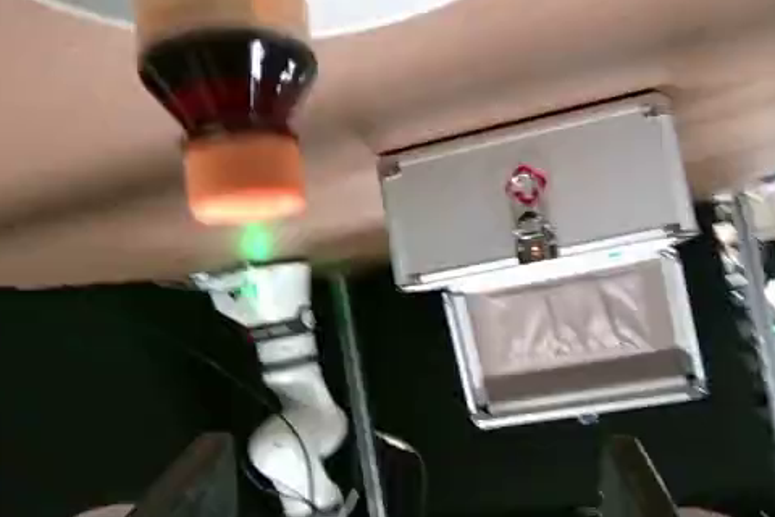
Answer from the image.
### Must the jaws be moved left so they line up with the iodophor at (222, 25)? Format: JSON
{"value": true}

